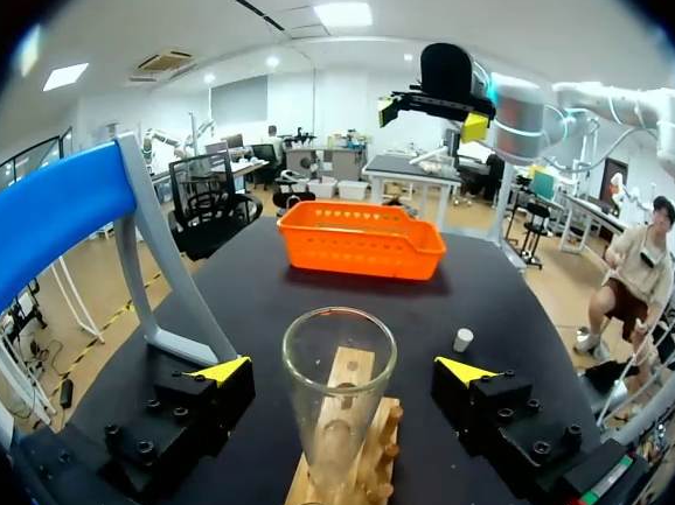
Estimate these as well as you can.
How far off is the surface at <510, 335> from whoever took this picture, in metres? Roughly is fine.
0.30
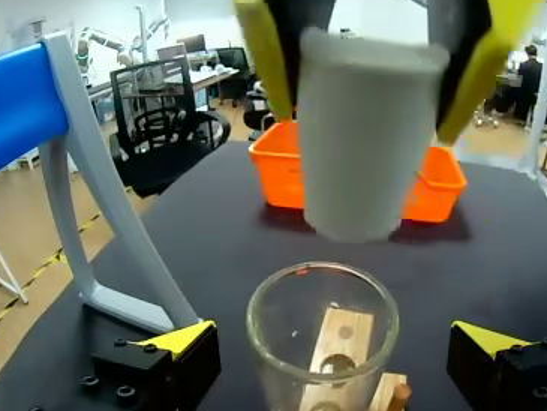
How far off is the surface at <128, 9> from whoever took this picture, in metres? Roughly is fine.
4.44
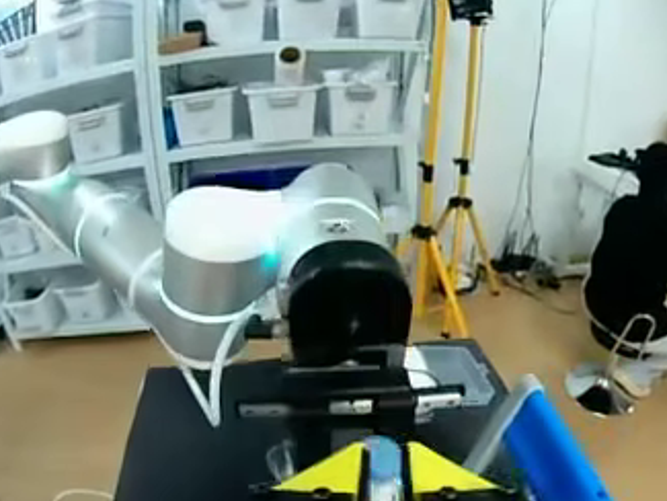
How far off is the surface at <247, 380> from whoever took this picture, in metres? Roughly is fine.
0.79
